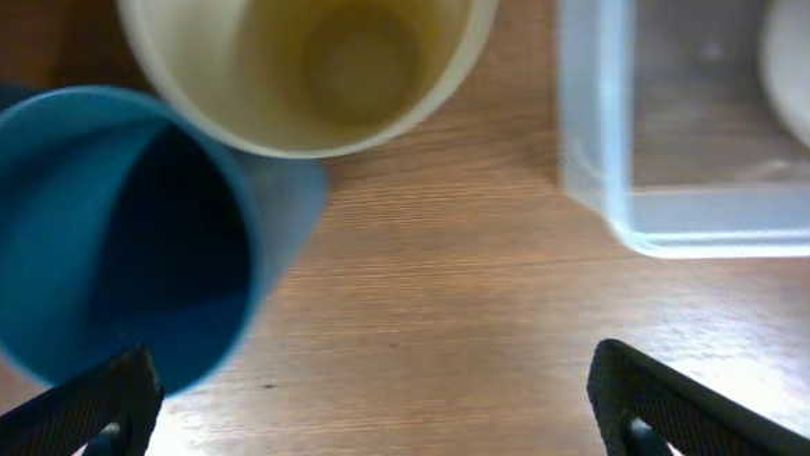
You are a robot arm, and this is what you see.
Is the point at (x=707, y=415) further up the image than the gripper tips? nope
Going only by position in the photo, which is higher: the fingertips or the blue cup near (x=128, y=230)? the blue cup near (x=128, y=230)
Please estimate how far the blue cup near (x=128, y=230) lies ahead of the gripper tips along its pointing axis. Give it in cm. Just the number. 10.3
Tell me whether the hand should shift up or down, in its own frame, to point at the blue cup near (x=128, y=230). down
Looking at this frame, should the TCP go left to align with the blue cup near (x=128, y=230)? yep
